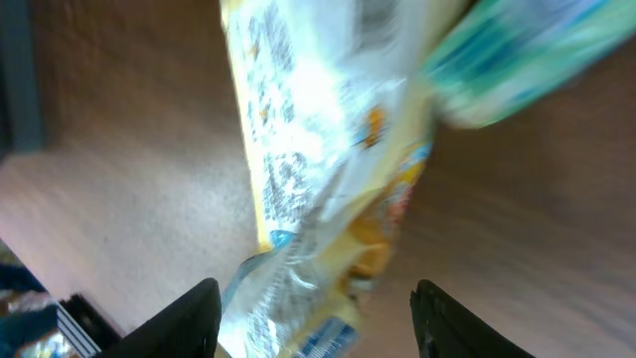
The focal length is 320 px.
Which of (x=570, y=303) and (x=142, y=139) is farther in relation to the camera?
(x=142, y=139)

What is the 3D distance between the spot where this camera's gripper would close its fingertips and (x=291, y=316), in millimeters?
25

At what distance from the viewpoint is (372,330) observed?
19.4 centimetres

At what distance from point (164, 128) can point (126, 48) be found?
71mm

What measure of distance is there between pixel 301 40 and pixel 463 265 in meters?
0.129

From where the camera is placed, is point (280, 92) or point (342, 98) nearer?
point (342, 98)

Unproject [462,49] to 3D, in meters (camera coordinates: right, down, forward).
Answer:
(0.043, -0.038, 0.094)

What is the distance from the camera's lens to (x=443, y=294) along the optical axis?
82 millimetres

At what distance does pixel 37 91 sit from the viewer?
13.26 inches

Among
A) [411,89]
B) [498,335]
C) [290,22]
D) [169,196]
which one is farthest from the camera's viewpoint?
[169,196]

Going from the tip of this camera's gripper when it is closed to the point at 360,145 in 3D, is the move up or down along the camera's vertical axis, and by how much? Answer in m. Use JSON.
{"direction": "up", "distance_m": 0.046}

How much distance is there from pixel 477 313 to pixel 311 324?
97mm

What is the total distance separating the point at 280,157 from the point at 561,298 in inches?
5.64

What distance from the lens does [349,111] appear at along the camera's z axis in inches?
4.68

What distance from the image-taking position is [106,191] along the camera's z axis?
0.313 m

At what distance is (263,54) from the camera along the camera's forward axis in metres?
0.153

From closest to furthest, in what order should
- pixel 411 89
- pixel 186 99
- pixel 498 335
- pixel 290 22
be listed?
pixel 498 335, pixel 411 89, pixel 290 22, pixel 186 99

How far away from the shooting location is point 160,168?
0.861ft

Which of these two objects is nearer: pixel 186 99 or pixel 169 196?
pixel 186 99

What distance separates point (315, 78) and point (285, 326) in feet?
0.310

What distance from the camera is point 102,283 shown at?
1.195 ft

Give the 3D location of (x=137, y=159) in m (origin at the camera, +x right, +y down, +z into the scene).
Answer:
(-0.153, -0.016, 0.276)

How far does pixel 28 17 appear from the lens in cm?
31.4

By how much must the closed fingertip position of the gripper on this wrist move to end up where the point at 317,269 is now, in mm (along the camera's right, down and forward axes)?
(1, -2, 21)

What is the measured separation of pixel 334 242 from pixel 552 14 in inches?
3.69

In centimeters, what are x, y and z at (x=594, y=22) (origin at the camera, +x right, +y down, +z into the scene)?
(7.1, -4.0, 8.2)

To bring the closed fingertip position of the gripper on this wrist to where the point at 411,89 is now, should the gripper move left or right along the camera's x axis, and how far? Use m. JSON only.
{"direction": "right", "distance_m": 0.032}
